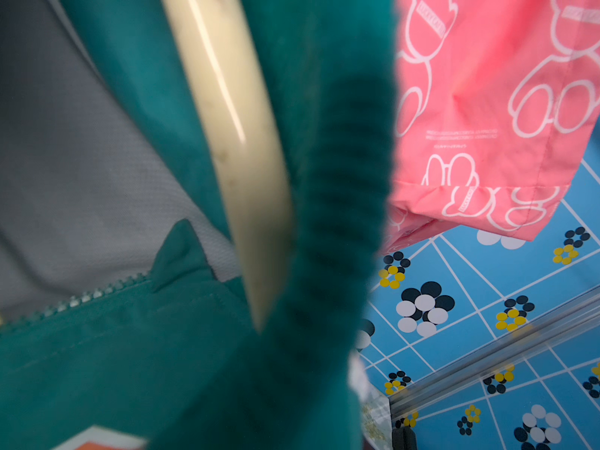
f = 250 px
Figure out whether the spot at pixel <405, 231> or the spot at pixel <274, 415> is nearer the camera.
the spot at pixel <274, 415>
what depth is the spot at pixel <576, 309> at
No need to be exact. Don't use digits.
forty-eight centimetres
What's the camera's distance to the spot at pixel <542, 165>? No need to be exact. Don't use digits.
fifteen centimetres
